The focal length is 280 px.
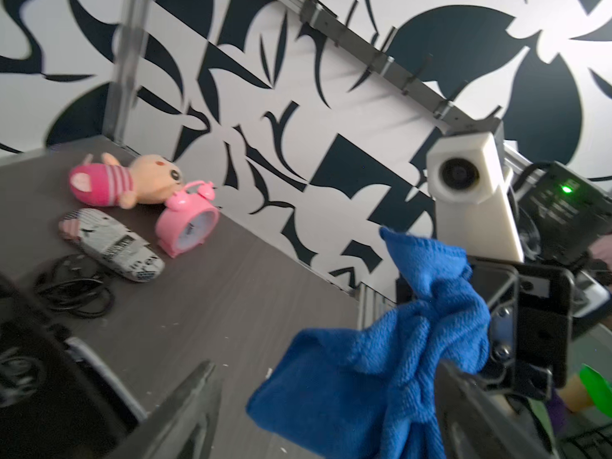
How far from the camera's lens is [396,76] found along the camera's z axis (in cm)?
52.1

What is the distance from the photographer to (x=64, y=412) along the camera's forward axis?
14.9cm

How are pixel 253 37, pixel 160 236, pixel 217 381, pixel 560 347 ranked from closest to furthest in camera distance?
pixel 217 381, pixel 560 347, pixel 160 236, pixel 253 37

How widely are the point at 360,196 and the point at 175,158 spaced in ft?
1.609

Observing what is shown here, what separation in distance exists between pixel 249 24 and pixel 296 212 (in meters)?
0.400

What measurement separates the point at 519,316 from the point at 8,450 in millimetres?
256

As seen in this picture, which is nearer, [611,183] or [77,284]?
[77,284]

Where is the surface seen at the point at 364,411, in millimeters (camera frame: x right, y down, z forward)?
(25, 72, 119)

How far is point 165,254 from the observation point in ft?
1.767

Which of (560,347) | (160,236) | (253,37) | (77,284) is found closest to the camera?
(560,347)

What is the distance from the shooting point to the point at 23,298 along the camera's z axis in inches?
7.09

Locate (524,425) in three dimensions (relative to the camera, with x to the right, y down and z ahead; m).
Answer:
(0.469, 0.393, 0.590)

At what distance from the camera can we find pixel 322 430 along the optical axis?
124 millimetres

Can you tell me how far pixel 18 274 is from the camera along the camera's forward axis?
402mm

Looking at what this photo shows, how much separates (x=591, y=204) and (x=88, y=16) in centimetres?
78.6

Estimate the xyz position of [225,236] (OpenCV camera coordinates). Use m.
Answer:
(-0.183, 0.012, 0.655)

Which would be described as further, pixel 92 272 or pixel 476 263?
pixel 92 272

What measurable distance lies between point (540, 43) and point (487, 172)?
1.790 ft

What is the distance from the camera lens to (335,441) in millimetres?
119

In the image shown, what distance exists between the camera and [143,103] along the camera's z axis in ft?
2.289

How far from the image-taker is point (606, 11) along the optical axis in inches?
16.90

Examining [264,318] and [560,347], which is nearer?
[560,347]

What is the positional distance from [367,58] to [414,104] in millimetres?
131
